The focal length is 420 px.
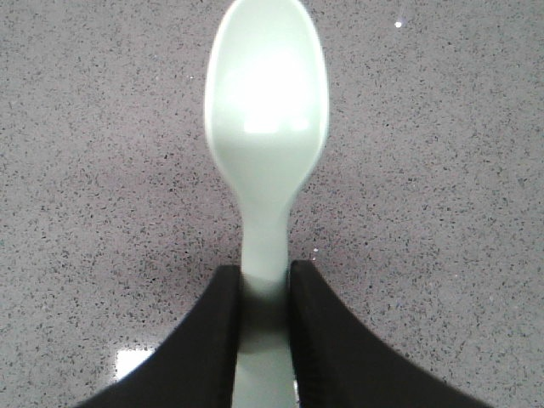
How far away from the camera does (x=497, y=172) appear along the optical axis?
35.5cm

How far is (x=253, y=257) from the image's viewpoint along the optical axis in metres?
0.111

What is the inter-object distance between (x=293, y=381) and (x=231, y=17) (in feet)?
0.318

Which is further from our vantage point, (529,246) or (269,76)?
(529,246)

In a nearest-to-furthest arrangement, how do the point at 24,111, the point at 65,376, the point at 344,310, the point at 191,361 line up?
the point at 191,361
the point at 344,310
the point at 65,376
the point at 24,111

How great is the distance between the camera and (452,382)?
1.029 ft

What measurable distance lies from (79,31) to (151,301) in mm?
240

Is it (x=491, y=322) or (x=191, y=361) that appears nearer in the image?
(x=191, y=361)

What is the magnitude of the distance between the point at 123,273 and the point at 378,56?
0.928ft

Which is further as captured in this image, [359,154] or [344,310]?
[359,154]

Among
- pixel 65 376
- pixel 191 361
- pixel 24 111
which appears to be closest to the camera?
pixel 191 361

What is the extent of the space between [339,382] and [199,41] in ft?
1.153

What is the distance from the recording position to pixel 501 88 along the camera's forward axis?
0.374 m

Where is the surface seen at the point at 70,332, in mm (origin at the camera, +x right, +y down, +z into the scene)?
(-140, 107, 310)

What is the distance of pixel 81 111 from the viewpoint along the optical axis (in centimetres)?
35.1

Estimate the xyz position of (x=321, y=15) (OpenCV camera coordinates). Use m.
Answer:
(0.054, -0.155, 0.385)

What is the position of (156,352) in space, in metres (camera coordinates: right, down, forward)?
(-0.019, 0.029, 0.075)

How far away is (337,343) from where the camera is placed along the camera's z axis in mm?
78

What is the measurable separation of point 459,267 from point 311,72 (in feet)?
0.933

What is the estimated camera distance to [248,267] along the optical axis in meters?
0.111

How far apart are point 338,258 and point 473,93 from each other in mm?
191

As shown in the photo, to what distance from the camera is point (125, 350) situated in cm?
30.9

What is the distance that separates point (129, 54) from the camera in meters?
0.366
